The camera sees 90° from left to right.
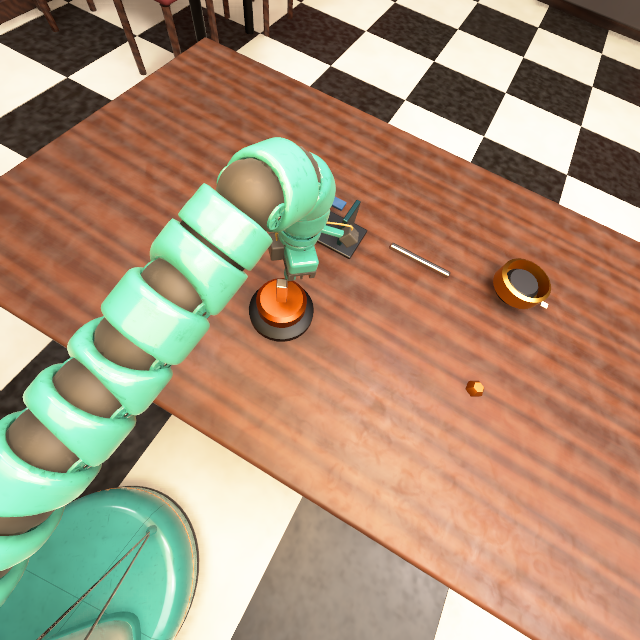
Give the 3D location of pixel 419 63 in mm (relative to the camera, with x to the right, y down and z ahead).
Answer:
(788, -2032, 2517)

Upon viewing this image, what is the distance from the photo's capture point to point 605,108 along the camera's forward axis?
2.564 meters

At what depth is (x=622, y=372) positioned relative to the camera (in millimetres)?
719

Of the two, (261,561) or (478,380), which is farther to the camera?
(261,561)

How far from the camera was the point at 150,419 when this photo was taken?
1.282 metres

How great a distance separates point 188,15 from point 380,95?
1608mm

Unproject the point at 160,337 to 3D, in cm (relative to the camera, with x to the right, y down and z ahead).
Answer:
(-14.7, 1.6, 29.3)

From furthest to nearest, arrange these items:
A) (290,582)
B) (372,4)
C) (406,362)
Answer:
1. (372,4)
2. (290,582)
3. (406,362)

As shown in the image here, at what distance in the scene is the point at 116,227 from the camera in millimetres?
720

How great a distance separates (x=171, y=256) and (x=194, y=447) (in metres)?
1.177

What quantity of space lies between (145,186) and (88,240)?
0.188m

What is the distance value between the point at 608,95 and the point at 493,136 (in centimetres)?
136.0

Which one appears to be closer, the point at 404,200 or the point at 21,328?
the point at 404,200

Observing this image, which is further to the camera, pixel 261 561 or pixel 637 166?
pixel 637 166

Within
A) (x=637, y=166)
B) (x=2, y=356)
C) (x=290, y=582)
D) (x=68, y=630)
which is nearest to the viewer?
(x=68, y=630)

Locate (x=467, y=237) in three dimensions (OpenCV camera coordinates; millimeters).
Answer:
(384, -215, 827)

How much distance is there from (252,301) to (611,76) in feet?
13.190

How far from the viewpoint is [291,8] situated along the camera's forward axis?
2.505 meters

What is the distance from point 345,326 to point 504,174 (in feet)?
6.865

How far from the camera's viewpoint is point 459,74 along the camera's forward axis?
2527 millimetres

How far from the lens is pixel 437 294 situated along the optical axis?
0.746 m

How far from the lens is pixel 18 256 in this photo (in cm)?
66.5

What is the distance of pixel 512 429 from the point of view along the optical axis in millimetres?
638
